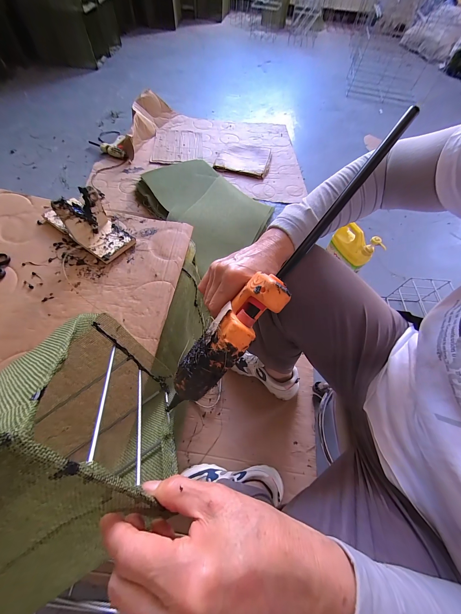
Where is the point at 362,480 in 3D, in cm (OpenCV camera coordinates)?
(18.2, 23.9, 31.2)

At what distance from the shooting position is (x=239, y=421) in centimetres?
64.7

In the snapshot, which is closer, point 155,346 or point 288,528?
point 288,528

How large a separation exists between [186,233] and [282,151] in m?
1.150

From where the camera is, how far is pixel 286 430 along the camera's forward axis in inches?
25.31

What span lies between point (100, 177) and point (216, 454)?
1292mm

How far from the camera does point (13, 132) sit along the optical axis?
120.9 cm

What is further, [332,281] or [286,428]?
[286,428]

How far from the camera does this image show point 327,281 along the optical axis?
32.7 cm

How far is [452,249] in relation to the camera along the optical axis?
0.988 meters

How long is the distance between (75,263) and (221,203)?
674 millimetres

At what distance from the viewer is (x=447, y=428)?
21.6 cm

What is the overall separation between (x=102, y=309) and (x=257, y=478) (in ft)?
1.615

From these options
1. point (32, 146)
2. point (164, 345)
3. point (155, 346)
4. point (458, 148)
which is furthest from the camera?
point (32, 146)

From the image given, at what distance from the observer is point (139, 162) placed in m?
1.169

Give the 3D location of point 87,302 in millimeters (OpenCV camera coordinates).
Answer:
(-266, -9, 422)

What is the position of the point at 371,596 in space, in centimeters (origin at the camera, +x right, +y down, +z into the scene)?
(8.8, 18.0, 14.1)

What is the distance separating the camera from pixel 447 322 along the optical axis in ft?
0.794

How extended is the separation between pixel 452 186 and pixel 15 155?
1716 millimetres

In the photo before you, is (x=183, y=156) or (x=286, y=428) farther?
(x=183, y=156)

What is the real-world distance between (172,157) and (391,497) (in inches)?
58.87

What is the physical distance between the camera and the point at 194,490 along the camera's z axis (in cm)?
15.8

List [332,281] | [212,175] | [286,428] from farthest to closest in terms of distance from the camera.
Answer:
[212,175], [286,428], [332,281]
